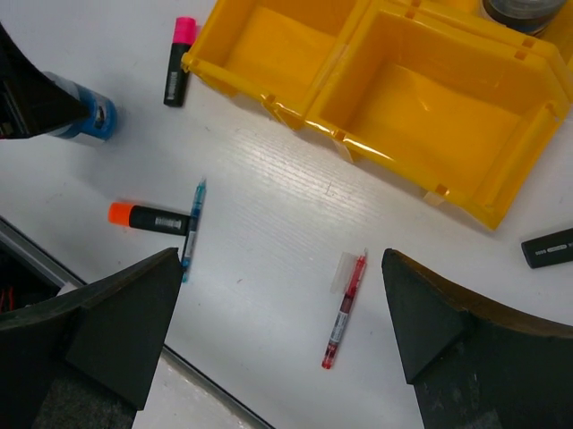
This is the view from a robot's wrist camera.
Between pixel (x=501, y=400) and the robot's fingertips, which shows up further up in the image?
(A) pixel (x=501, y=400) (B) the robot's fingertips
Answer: B
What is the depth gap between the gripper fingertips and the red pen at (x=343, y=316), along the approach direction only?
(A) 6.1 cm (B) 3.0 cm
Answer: A
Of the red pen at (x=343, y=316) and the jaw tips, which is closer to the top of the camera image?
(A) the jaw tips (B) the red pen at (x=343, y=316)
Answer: A
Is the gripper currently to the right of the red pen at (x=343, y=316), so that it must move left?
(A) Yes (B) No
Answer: B
